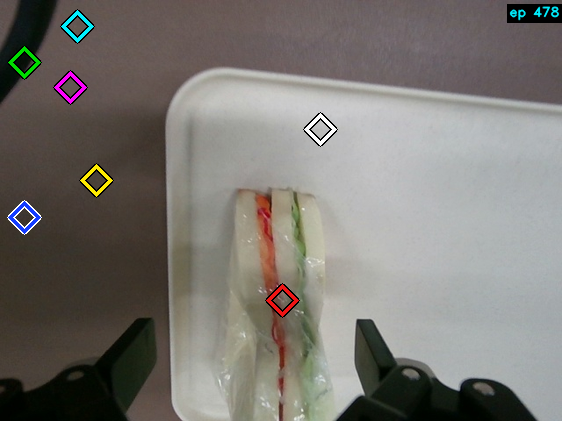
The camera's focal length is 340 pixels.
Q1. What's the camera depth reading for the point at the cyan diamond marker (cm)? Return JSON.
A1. {"answer_cm": 18.1}

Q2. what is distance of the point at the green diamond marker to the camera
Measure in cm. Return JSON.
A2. {"answer_cm": 18.7}

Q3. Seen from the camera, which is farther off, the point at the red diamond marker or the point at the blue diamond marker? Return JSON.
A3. {"answer": "point at the blue diamond marker"}

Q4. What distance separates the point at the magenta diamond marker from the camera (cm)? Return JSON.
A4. {"answer_cm": 19.1}

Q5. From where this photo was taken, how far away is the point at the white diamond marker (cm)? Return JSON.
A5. {"answer_cm": 19.7}

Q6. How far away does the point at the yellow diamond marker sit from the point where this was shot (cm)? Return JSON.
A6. {"answer_cm": 21.0}

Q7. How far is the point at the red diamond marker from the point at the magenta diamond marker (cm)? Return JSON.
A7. {"answer_cm": 16.9}

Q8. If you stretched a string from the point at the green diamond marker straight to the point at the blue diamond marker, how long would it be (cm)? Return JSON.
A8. {"answer_cm": 9.4}

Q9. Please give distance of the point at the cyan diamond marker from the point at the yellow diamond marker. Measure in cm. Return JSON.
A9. {"answer_cm": 8.4}

